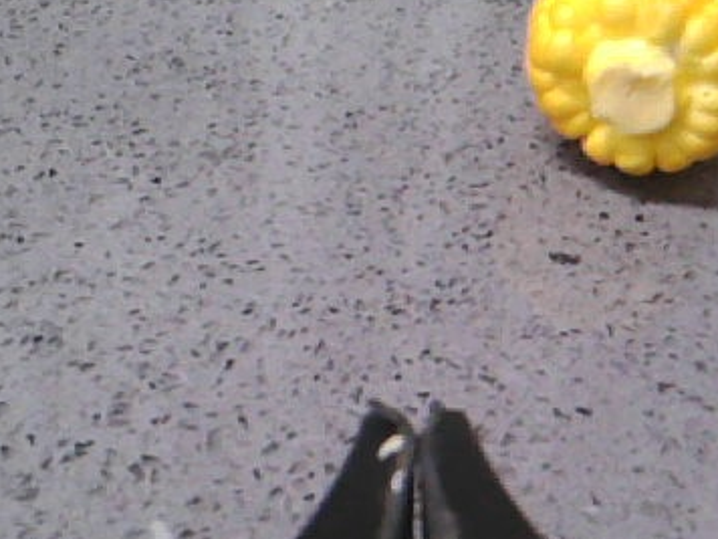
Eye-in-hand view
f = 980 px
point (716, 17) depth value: 0.186 metres.
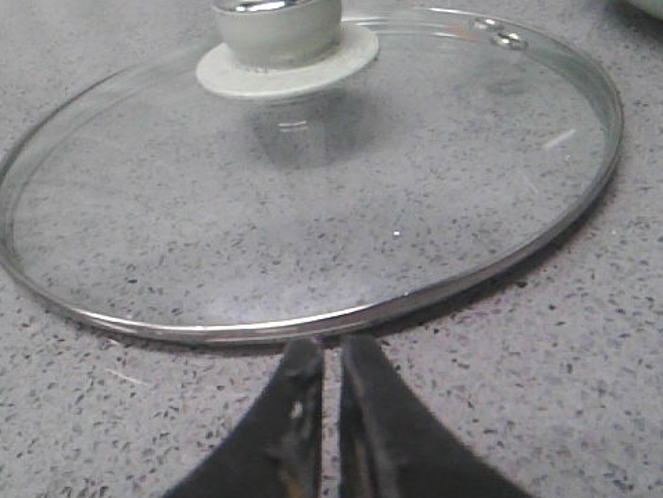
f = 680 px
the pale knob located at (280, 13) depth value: 0.231 metres.
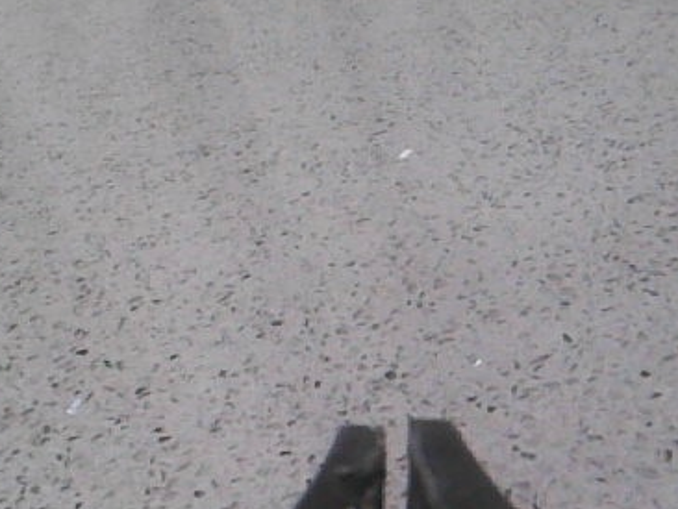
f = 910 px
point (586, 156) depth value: 0.254 metres.
